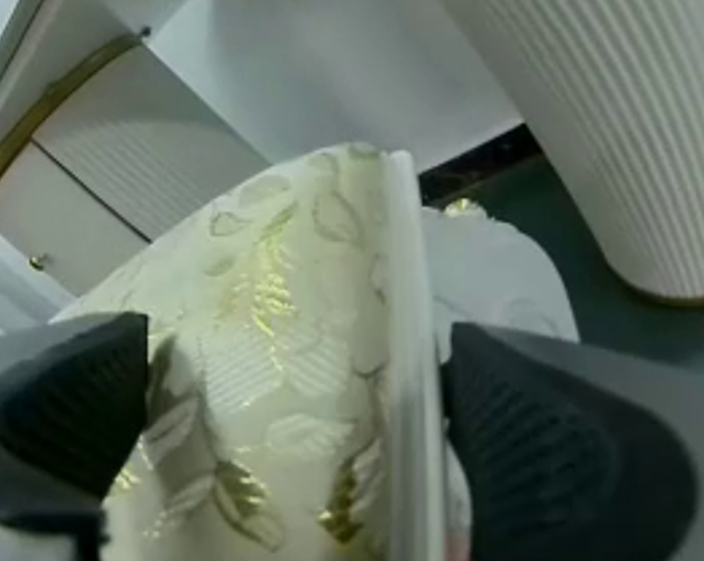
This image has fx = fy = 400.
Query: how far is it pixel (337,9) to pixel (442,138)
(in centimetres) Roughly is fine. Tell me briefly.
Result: The distance separating pixel (337,9) and pixel (442,138) is roughly 30 centimetres.
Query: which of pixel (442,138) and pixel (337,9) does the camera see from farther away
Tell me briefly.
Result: Between pixel (337,9) and pixel (442,138), the one that lies farther from the camera is pixel (442,138).
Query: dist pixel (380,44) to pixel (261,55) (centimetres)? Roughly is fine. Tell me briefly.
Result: Pixel (380,44) and pixel (261,55) are 21 centimetres apart.
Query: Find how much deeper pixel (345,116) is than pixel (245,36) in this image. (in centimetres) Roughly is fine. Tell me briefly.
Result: Seen from the camera, pixel (345,116) lies further off than pixel (245,36) by about 11 centimetres.
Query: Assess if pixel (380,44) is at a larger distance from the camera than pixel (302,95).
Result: no
